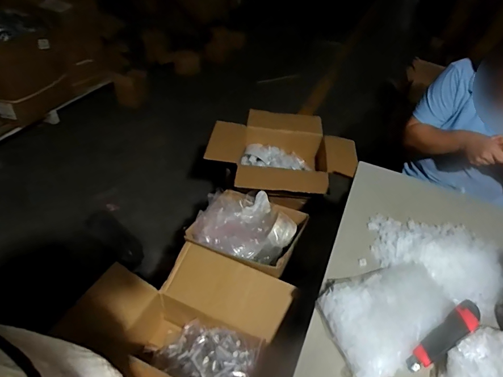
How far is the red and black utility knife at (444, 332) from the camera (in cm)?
57.0
